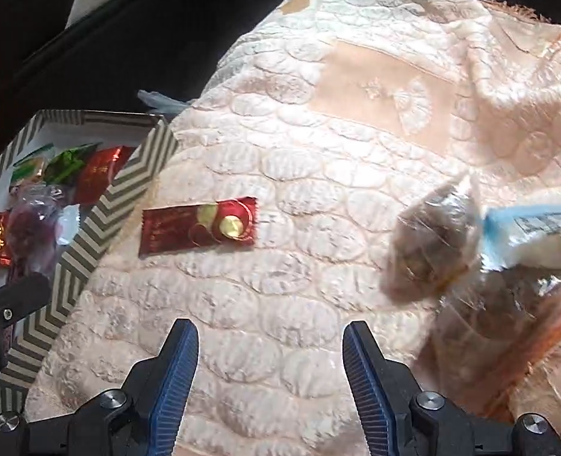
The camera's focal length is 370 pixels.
Can you tell me whether the surface at (229, 156) or the surface at (294, 404) is closer to the camera?
The surface at (294, 404)

Is the surface at (525, 56) further back in the scene than the surface at (215, 218)?
Yep

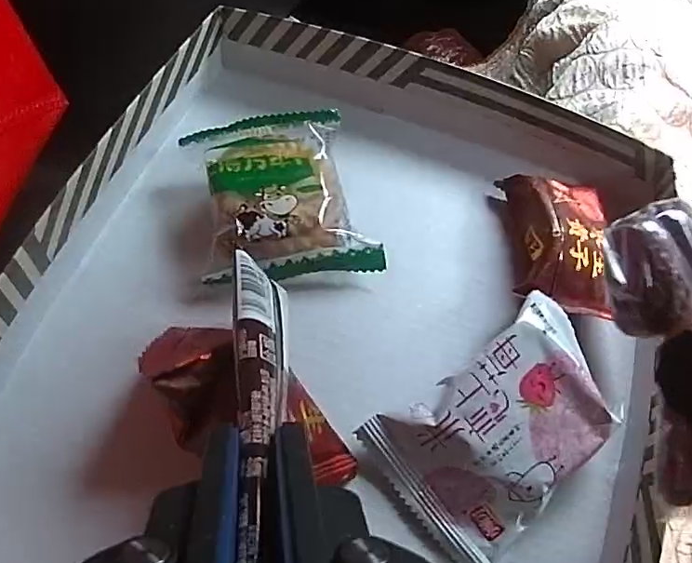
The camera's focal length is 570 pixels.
Can you tell me whether the surface at (662, 309) or the surface at (560, 192) is closer to the camera?
The surface at (662, 309)

Is the surface at (440, 138) further back in the scene than the surface at (390, 403)?
Yep

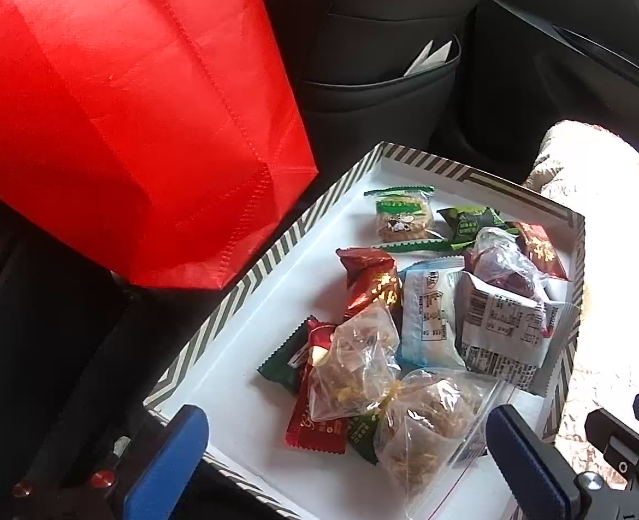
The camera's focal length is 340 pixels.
Can you tell me whether the surface at (421, 494) or the surface at (227, 362) is closer to the camera?
The surface at (421, 494)

Is the surface at (580, 256) further back in the scene than the surface at (528, 389)?
Yep

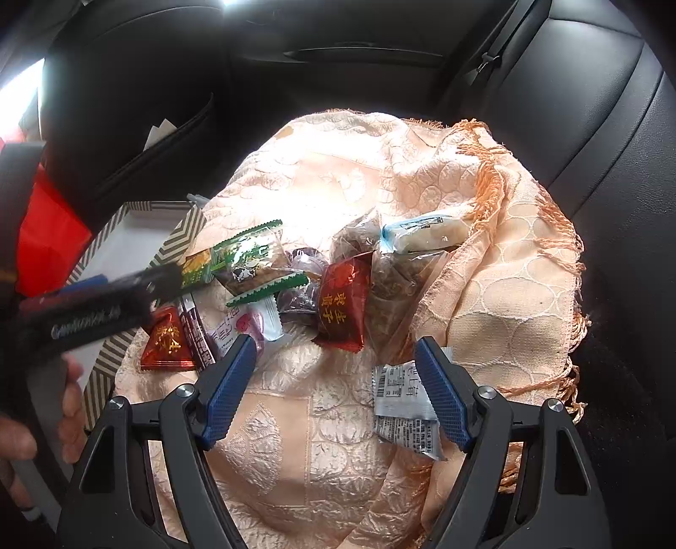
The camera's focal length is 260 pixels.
Can you tell me whether the surface at (357, 226) or the surface at (304, 168) is closer to the camera?
The surface at (357, 226)

Is the surface at (331, 484) further back in the scene than the surface at (549, 183)?
Nope

